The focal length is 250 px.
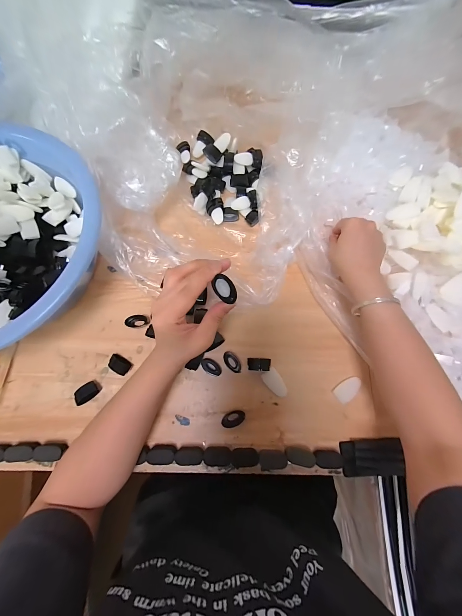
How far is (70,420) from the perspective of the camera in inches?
14.10

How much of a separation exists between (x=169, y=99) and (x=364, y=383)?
0.589 metres

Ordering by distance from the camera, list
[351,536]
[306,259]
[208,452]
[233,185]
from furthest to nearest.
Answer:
[351,536] > [233,185] > [306,259] > [208,452]

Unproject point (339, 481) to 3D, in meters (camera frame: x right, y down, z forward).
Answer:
(0.340, 0.541, 0.790)

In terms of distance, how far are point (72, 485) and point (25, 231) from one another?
36.9cm

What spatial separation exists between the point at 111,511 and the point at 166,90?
73.3 centimetres

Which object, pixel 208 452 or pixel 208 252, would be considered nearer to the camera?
pixel 208 452

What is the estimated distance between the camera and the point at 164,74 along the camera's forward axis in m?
0.387

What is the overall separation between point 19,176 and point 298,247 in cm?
45.4

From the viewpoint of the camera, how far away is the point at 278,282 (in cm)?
38.7

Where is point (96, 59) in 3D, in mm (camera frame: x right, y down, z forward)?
(-222, -411, 392)

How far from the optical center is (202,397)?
1.199 feet

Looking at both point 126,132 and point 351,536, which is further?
point 351,536

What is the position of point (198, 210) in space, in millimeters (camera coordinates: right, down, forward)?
(-57, -173, 427)

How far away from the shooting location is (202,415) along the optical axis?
361 millimetres

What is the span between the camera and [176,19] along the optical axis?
310mm

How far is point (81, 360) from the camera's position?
1.240 ft

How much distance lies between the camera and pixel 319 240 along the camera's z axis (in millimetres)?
399

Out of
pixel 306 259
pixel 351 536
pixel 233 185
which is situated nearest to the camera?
pixel 306 259

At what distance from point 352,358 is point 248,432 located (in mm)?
192

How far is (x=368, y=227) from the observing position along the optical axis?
0.345m

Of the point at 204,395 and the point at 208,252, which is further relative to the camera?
the point at 208,252

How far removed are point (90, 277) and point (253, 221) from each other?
289mm
